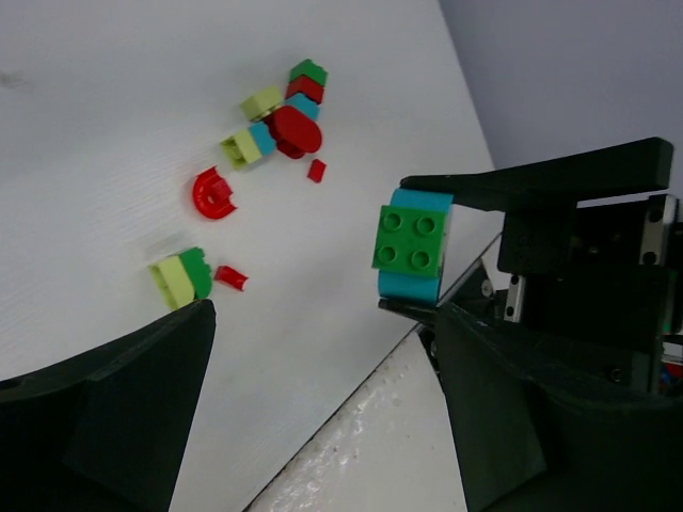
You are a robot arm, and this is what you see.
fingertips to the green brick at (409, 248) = 2.6 inches.
